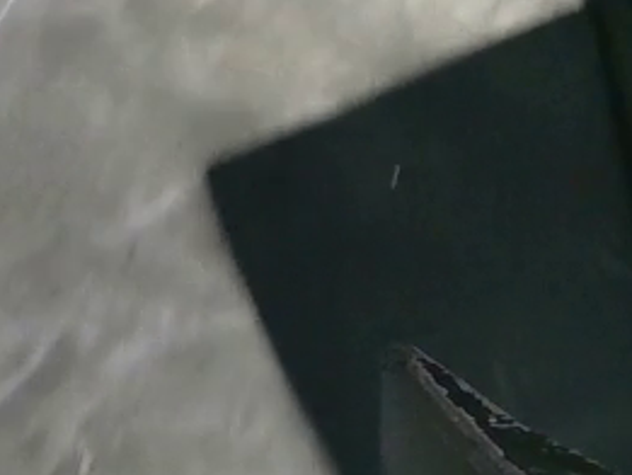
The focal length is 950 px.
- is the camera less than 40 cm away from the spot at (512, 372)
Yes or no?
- yes
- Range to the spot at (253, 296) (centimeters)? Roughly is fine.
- 17 cm
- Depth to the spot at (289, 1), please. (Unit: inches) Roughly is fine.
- 6 in
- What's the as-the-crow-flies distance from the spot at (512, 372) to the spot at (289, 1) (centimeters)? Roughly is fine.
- 9 cm
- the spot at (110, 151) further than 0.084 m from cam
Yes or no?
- yes
